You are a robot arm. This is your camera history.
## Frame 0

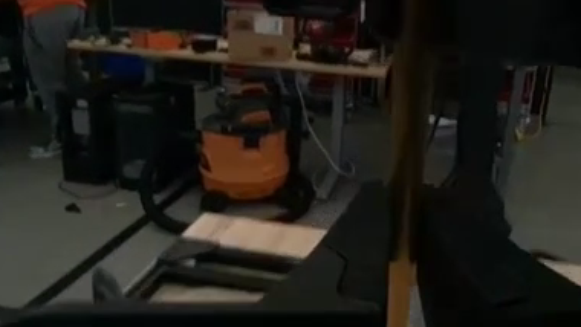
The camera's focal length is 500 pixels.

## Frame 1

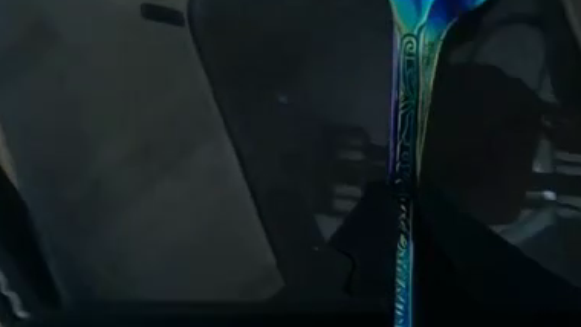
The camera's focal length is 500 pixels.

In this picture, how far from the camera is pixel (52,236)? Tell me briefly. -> Looks like 0.21 meters.
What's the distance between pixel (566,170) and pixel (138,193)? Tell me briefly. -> Around 0.15 meters, point to point.
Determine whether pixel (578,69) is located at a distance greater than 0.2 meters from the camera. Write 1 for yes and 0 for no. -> 0
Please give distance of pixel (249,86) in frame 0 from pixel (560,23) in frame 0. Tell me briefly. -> Roughly 2.82 meters in a straight line.
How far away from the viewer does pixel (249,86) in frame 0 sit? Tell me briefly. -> It's roughly 2.86 meters from the lens.
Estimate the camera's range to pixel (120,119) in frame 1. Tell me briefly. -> Roughly 0.20 meters.
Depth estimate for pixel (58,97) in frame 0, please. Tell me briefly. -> 2.96 meters, roughly.
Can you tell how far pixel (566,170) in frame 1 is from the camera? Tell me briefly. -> Somewhere near 0.15 meters.
